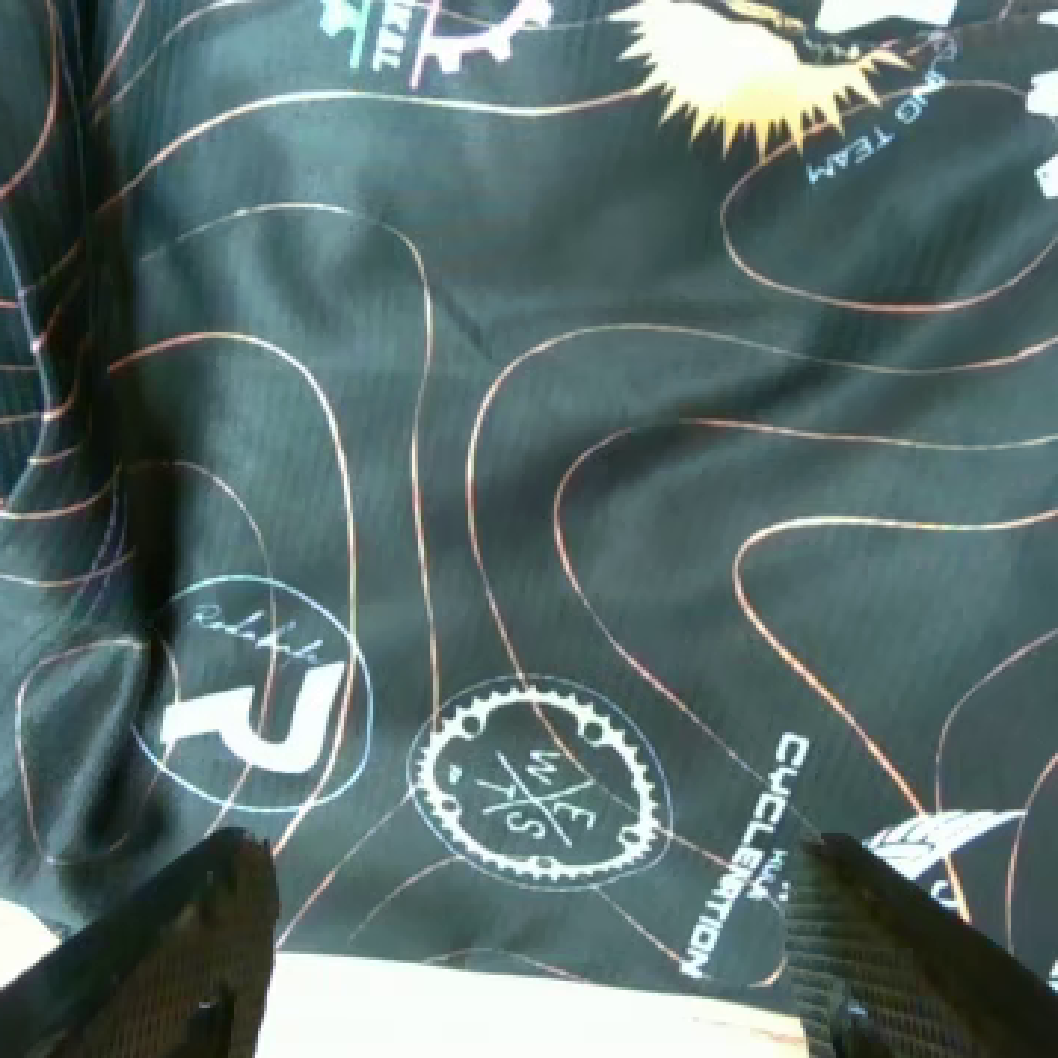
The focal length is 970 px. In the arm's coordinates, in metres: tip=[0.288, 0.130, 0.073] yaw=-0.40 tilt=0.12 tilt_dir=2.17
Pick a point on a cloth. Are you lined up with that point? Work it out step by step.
Cloth: pixel (573, 448)
Spot straight below the gripper: (570, 611)
Offset right in the image ≈ 0.000 m
Offset up in the image ≈ 0.026 m
Image right, in the arm's axes = (cos(yaw), sin(yaw)) = (cos(-0.40), sin(-0.40)) = (0.921, -0.389)
Image up, in the arm's axes = (-sin(yaw), cos(yaw)) = (0.389, 0.921)
Move = offset right · image right + offset up · image up = 0.000 · (0.921, -0.389) + 0.026 · (0.389, 0.921) = (0.010, 0.024) m
New position = tip + move = (0.288, 0.130) + (0.010, 0.024) = (0.298, 0.154) m
Length of the move = √(0.010² + 0.024²) = 0.026 m
Lined up (within 0.02 m)? 0.026 ≥ 0.02, so no
